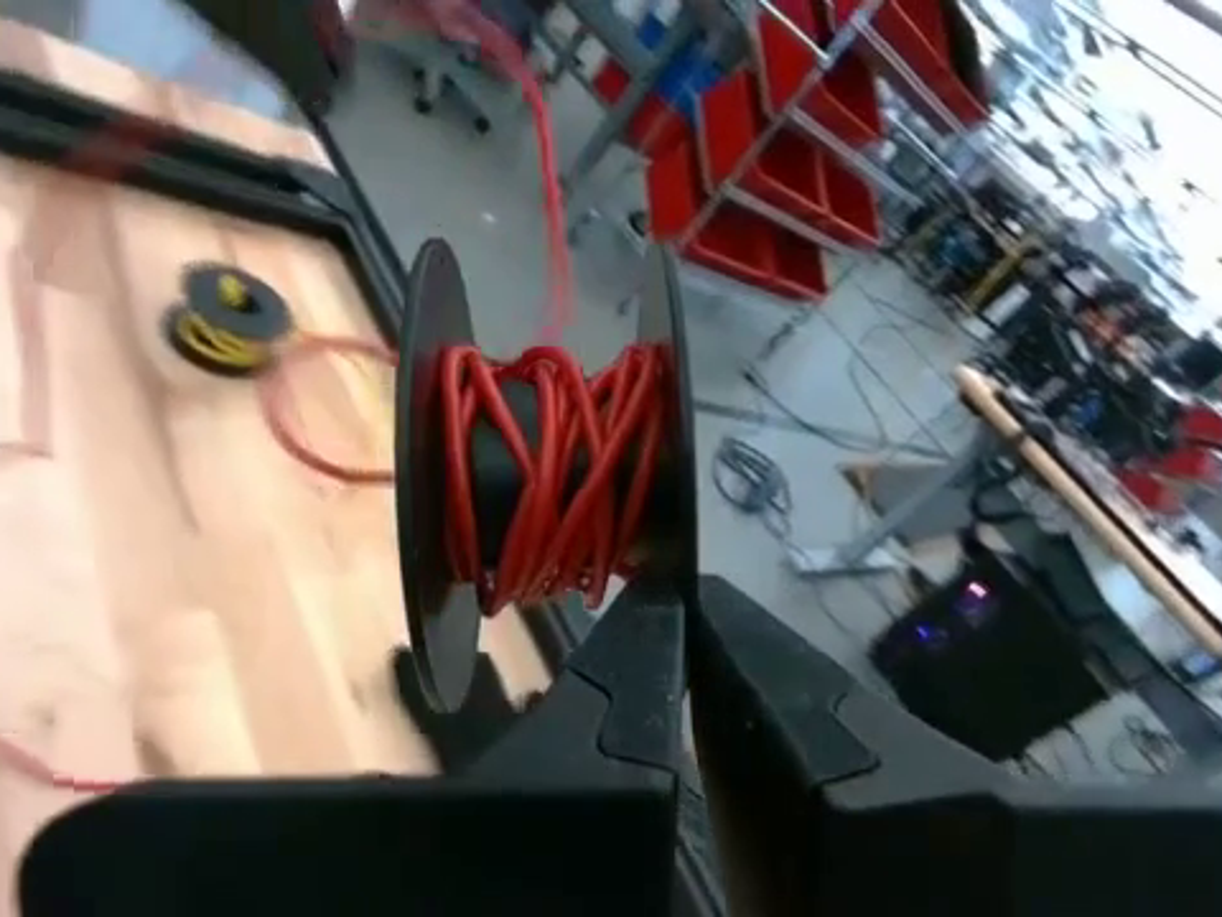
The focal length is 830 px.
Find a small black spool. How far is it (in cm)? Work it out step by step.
Pixel: (227, 322)
Edges: (203, 370), (250, 276)
Span in pixels = √((250 − 203)² + (370 − 276)²) = 105 px
Actual span ≈ 6.5 cm
Distance from the camera = focal length × actual span / span in pixels = 830 × 6.5 / 105 = 51.4 cm
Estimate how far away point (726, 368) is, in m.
3.401
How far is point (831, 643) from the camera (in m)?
2.357
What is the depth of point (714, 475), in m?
2.636
